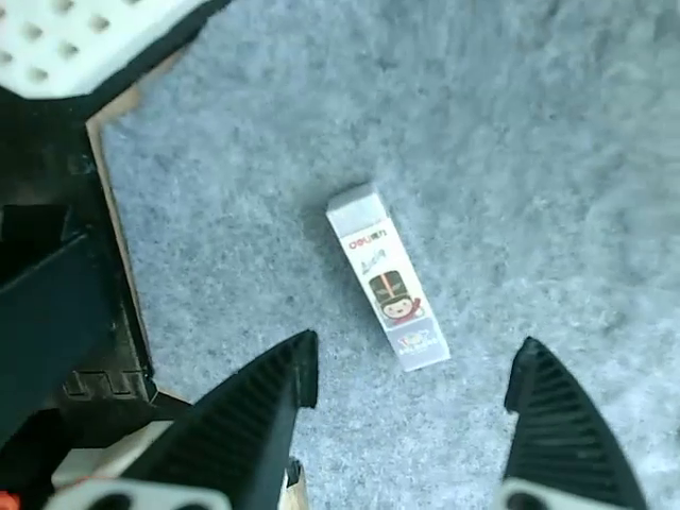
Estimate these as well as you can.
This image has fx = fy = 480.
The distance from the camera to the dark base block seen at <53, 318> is 129 mm.
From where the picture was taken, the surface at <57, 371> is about 132 mm away.
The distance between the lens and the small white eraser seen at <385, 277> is 147 mm.
